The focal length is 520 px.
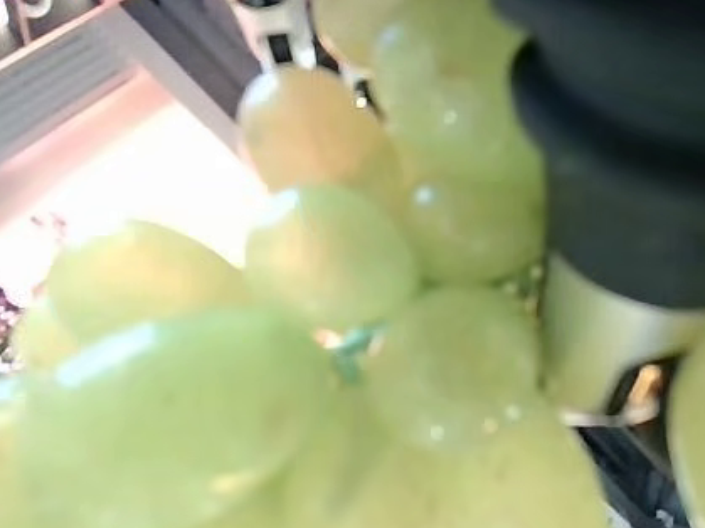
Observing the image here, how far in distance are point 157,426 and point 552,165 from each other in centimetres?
5.6

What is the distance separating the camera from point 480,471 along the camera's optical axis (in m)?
0.069

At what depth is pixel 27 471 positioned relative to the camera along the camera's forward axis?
2.64 inches

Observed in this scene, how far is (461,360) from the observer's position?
0.228 ft

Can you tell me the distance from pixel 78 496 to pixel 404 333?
0.042 metres

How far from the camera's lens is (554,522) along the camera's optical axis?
66 millimetres

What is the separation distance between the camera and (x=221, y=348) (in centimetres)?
6.9

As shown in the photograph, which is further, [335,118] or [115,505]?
[335,118]

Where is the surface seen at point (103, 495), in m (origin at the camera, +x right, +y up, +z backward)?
(-0.028, -0.027, -0.065)

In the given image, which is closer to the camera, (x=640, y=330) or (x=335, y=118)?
(x=640, y=330)

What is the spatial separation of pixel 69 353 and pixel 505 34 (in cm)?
7.4

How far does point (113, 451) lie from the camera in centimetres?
6.5

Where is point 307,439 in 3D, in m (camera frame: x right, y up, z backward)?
(-0.006, -0.023, -0.070)

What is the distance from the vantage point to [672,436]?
0.220 feet

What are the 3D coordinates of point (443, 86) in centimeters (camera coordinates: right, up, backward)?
(1.2, 2.3, -6.5)

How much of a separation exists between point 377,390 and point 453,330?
0.013 m

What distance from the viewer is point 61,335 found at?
0.083 metres

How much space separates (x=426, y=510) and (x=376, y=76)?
2.35 inches

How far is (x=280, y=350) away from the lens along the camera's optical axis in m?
0.071

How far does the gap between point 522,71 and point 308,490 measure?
0.058 m
